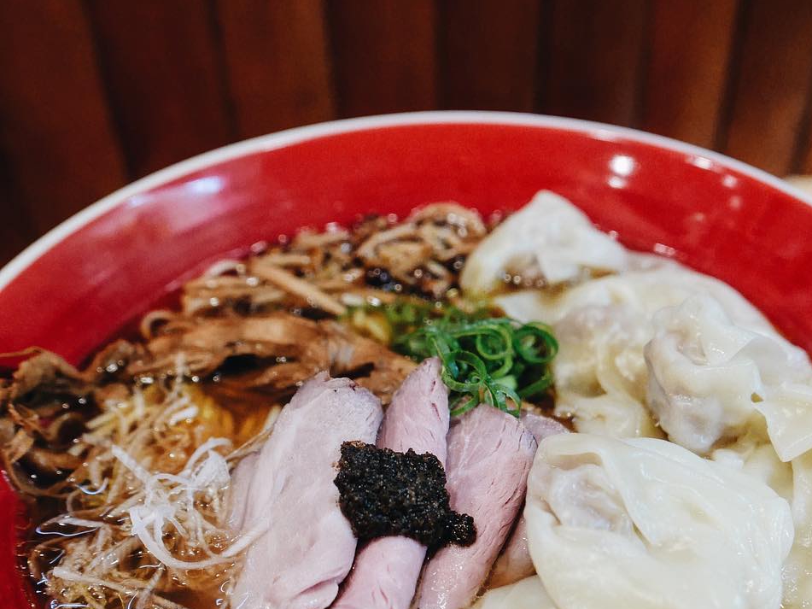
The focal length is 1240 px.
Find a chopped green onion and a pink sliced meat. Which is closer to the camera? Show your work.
Chopped green onion: at (469, 348), depth ≈ 31.0 cm
Pink sliced meat: at (388, 555), depth ≈ 24.9 cm
Compare the depths: 24.9 < 31.0
Closer to the camera: pink sliced meat
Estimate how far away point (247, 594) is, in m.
0.256
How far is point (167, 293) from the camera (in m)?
0.332
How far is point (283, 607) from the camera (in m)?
0.249
